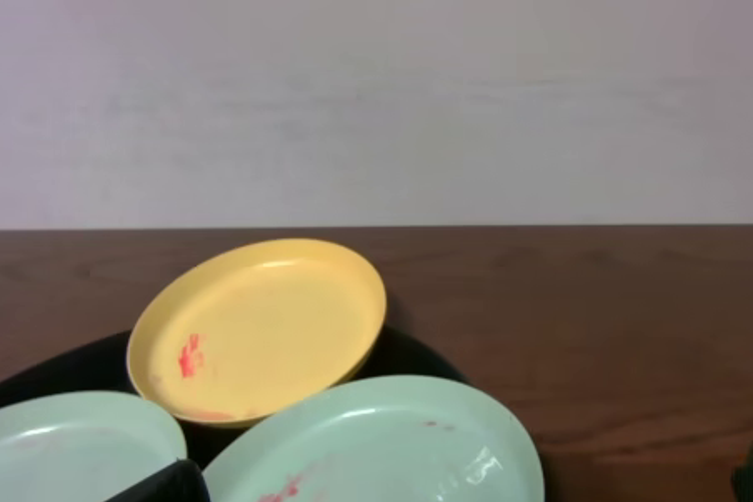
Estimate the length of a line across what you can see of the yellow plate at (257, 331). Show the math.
Actual size ~ 17.9 cm
Edges: (135, 384), (377, 274)
Apparent size = sqrt((377 - 135)**2 + (384 - 274)**2) = 266 px
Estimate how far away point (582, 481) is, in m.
0.307
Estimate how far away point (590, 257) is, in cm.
54.1
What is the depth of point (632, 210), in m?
0.596
